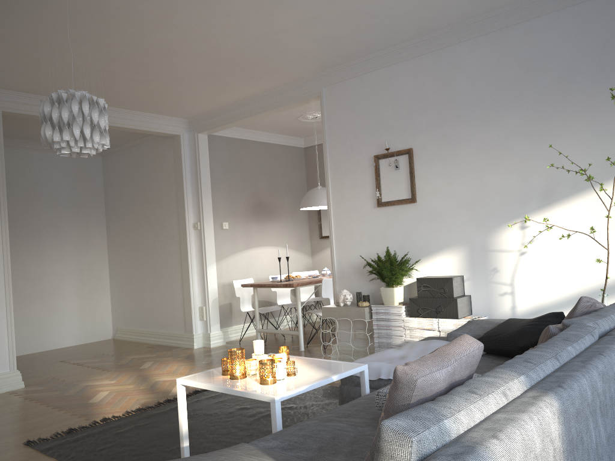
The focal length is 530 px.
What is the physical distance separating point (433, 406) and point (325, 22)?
339 centimetres

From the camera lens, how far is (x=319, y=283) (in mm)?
6068

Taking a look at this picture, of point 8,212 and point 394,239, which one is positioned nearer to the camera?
point 394,239

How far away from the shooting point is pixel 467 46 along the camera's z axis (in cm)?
420

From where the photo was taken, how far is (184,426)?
270 cm

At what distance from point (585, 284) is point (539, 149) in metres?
1.01

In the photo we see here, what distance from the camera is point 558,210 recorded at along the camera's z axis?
379cm

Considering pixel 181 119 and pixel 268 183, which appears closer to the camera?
pixel 181 119

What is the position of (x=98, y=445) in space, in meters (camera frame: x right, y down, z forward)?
(-1.28, 1.27, 3.26)

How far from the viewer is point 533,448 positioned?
4.02 ft

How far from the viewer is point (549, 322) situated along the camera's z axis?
116 inches

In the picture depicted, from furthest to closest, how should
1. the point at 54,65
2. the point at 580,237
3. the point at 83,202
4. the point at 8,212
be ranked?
the point at 83,202 > the point at 8,212 > the point at 54,65 > the point at 580,237

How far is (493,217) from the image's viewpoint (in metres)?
4.10

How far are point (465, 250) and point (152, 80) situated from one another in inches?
127

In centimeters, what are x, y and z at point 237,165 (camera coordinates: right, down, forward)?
(-94, -98, 717)

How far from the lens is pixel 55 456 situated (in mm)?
3117

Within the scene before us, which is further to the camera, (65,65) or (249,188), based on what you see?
(249,188)

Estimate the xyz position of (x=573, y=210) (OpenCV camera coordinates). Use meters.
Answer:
(1.86, -0.20, 3.73)

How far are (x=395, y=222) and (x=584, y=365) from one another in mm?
3049

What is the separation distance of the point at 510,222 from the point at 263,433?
2352 mm

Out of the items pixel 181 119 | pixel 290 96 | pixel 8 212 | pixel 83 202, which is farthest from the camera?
pixel 83 202

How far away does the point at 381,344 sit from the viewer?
453cm

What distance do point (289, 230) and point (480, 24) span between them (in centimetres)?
437
